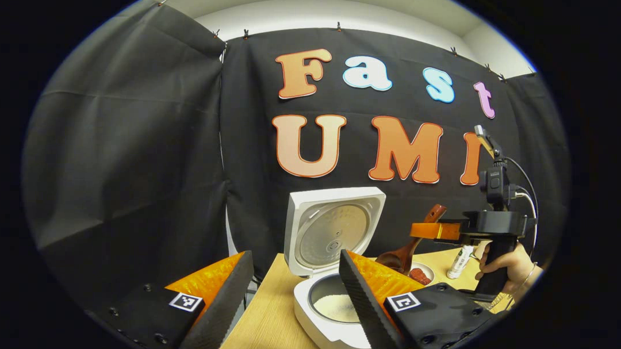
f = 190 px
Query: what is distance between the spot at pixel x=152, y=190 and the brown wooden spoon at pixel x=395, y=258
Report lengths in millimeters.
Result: 700 millimeters
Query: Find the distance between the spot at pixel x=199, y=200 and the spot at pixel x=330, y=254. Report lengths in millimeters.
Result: 596 millimeters
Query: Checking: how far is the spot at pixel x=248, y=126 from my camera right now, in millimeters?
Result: 813 millimeters
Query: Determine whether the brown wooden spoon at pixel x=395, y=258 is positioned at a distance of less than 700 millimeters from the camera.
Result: yes
